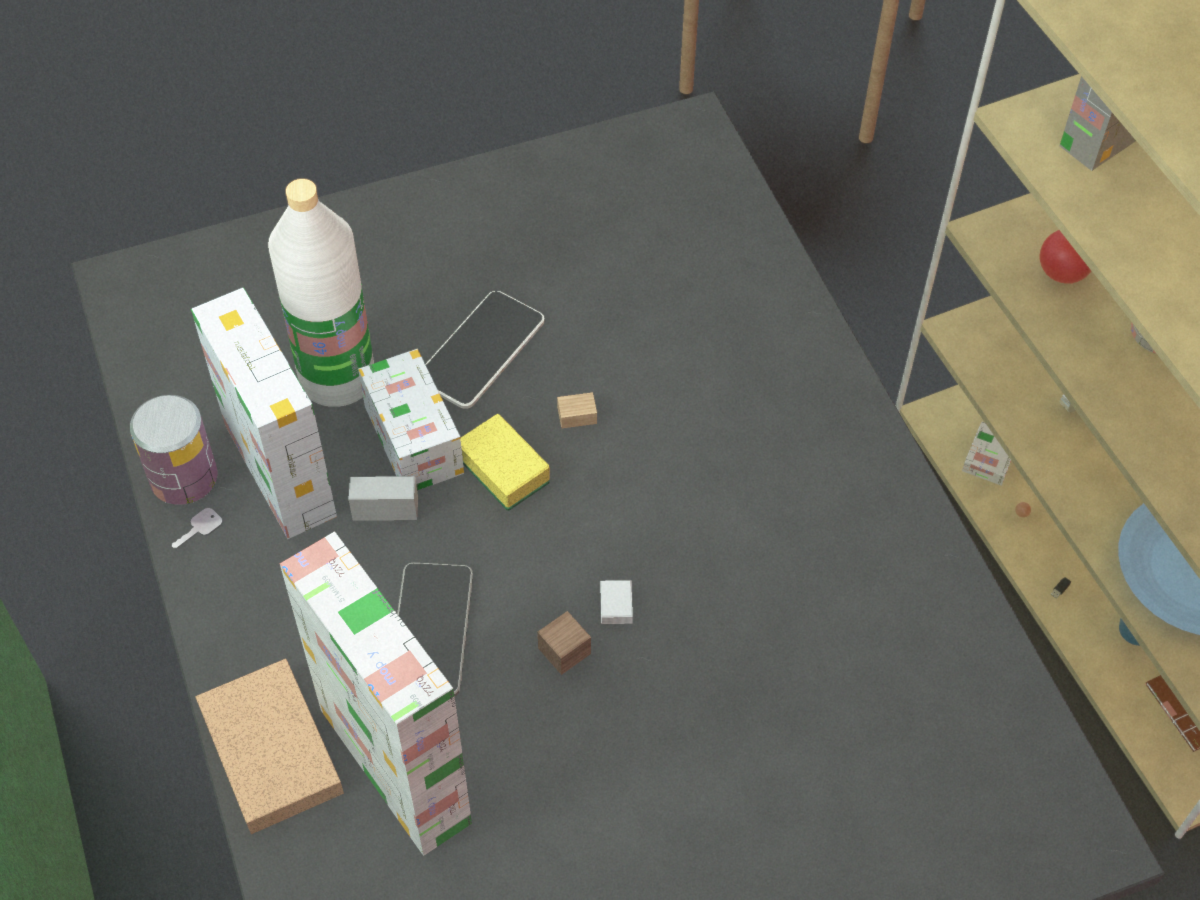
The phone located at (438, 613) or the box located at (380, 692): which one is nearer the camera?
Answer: Going with the box.
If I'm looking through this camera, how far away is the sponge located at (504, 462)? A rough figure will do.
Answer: Looks like 192 cm.
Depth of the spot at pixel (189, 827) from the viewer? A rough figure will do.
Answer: Somewhere near 271 cm.
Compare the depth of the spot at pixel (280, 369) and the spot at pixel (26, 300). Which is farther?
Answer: The spot at pixel (26, 300), I'd say.
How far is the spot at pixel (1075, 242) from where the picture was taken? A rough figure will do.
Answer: It's 240 cm away.
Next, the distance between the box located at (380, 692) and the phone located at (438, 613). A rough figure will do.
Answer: Estimated: 37 cm.
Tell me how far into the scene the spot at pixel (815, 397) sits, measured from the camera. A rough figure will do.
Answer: Its depth is about 202 cm.
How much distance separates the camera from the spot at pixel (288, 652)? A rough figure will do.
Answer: About 183 cm.
